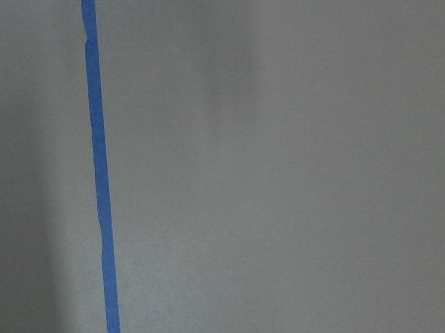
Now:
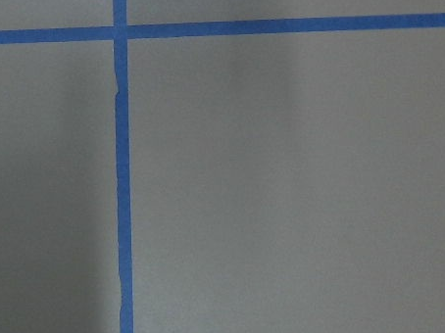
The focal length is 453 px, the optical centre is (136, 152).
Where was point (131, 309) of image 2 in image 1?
[113, 253]
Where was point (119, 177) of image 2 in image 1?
[93, 126]
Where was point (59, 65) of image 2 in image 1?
[26, 15]
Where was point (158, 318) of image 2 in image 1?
[139, 260]
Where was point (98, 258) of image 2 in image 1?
[77, 206]
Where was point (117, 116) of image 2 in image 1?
[87, 64]
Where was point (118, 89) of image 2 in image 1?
[87, 37]
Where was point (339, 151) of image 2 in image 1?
[305, 89]
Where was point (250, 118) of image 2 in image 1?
[219, 61]
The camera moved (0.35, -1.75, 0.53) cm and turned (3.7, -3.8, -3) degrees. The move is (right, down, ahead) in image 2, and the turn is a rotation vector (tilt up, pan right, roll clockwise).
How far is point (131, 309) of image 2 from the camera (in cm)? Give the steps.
Match in image 1: (113, 253)
Lens distortion: small
With the camera's turn undone = (113, 253) rotated by (-3.7, 3.8, 3) degrees = (137, 283)
Parallax in y = 283 - 309 = -26 px
Pixels from centre = 283 - 152 = 131 px
Depth = (focal length · move down - pixels from centre · move ahead) / parallax = (453 · (-1.75) - 131 · 0.53) / (-26) = (-792.75 - 69.43) / (-26) = -862.18 / (-26) = 33.2 cm
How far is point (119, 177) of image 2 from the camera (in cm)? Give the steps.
Match in image 1: (93, 126)
Lens distortion: small
With the camera's turn undone = (93, 126) rotated by (-3.7, 3.8, 3) degrees = (124, 154)
Parallax in y = 154 - 177 = -23 px
Pixels from centre = 154 - 152 = 2 px
Depth = (focal length · move down - pixels from centre · move ahead) / parallax = (453 · (-1.75) - 2 · 0.53) / (-23) = (-792.75 - 1.06) / (-23) = -793.81 / (-23) = 34.5 cm
